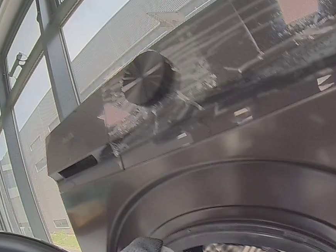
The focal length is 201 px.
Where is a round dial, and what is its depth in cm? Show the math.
Pixel: (148, 78)
Edge pixels: (126, 99), (169, 60)
Size in the image = sqrt((169 - 126)^2 + (99 - 60)^2) = 58 px
Actual size ≈ 6.1 cm
Distance from the camera = focal length * actual size / size in the image = 201 * 6.1 / 58 = 21.1 cm
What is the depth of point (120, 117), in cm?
23.7
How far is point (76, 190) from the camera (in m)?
0.331
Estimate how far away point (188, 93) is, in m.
0.180
